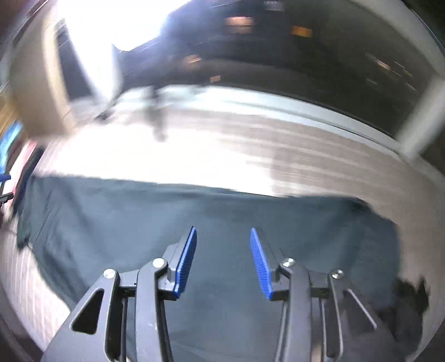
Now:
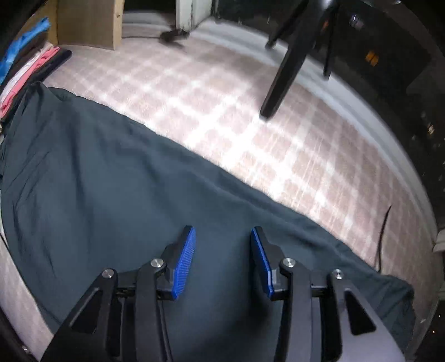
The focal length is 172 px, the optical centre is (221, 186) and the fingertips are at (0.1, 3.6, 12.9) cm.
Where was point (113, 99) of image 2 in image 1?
[95, 168]
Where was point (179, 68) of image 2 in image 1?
[131, 134]
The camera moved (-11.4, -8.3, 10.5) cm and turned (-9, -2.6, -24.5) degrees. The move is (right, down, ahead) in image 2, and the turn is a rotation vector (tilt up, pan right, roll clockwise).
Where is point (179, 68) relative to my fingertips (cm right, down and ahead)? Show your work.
Same point in image 1: (131, 134)
Lens distortion: too large to triangulate
Estimated depth ≈ 19.3 cm
Right of the camera ≈ -5.9 cm
Down from the camera ≈ -16.4 cm
From the fingertips = (right, down, depth) − fingertips = (-5.9, -16.4, 19.3) − (0.1, 3.6, 12.9) = (-6.0, -20.0, 6.4) cm
Between the fingers? no
